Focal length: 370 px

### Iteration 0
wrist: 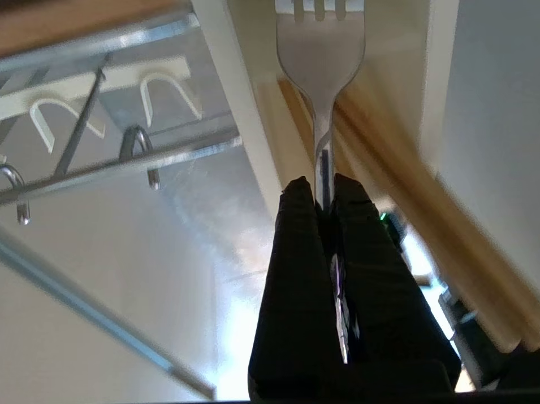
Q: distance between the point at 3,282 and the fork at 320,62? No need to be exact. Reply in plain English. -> About 390 mm.
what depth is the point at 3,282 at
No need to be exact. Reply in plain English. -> Close to 368 mm.
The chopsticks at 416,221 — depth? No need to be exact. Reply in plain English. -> That's 152 mm.

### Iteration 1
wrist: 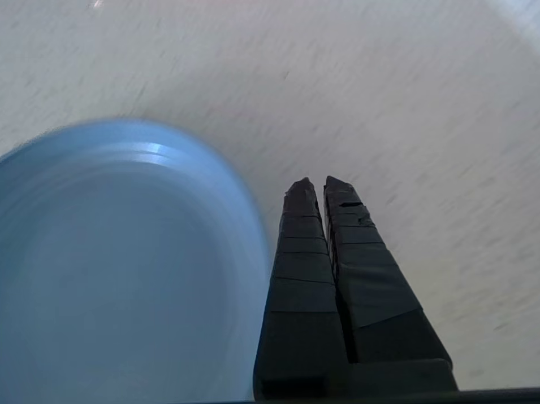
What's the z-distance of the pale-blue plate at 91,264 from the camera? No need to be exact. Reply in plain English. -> It's roughly 215 mm from the lens.
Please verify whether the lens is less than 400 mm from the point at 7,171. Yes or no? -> Yes
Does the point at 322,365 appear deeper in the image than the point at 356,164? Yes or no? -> No
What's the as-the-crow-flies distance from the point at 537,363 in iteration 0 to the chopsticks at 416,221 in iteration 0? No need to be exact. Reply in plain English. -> The distance is about 319 mm.
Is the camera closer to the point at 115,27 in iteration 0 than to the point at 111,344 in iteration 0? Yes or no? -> Yes

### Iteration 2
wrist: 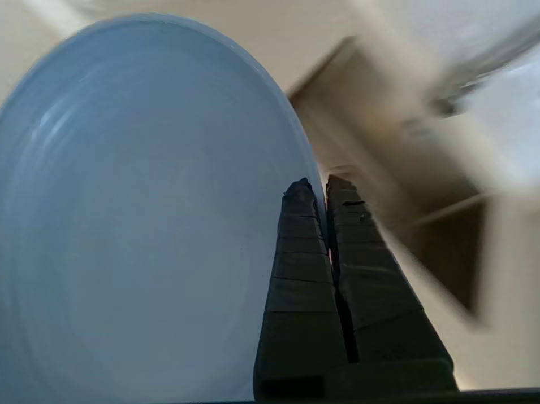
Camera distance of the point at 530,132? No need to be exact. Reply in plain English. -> Close to 803 mm.
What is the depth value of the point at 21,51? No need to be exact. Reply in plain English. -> The point at 21,51 sits about 341 mm away.
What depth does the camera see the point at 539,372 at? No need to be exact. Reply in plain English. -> It's about 624 mm away.
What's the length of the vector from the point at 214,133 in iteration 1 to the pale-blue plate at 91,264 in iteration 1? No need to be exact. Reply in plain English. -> The distance is about 104 mm.
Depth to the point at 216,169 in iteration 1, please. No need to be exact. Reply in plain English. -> Maybe 205 mm.

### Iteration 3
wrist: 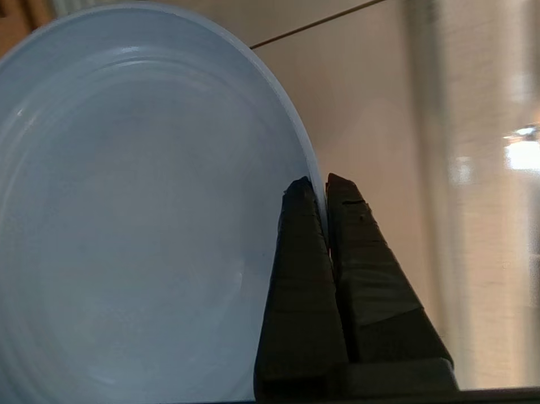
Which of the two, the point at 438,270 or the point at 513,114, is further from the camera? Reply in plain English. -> The point at 438,270 is further away.
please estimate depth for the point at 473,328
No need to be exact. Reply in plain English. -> Roughly 299 mm from the viewpoint.
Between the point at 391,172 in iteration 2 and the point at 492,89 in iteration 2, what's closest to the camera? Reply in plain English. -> The point at 492,89 in iteration 2 is nearer the lens.

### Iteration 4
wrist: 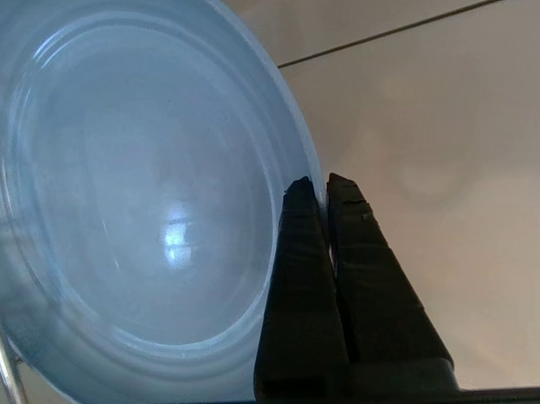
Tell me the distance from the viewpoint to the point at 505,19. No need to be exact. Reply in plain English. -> 222 mm, roughly.

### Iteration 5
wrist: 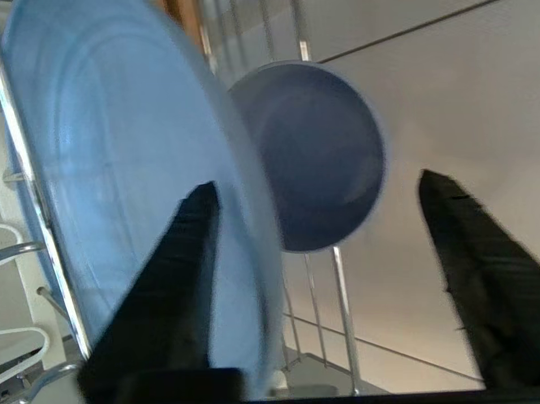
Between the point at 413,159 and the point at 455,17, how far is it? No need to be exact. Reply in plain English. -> It comes to 111 mm.
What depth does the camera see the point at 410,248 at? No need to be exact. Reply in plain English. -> Roughly 338 mm from the viewpoint.
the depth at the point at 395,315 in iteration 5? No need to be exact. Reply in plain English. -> The depth is 378 mm.
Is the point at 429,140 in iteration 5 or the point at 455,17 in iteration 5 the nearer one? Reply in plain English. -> That's the point at 455,17 in iteration 5.
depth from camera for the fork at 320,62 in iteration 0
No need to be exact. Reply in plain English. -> I'd say 116 mm.
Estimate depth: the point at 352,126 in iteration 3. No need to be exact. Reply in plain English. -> 335 mm.
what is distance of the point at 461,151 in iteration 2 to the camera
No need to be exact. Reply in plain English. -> Estimated at 824 mm.
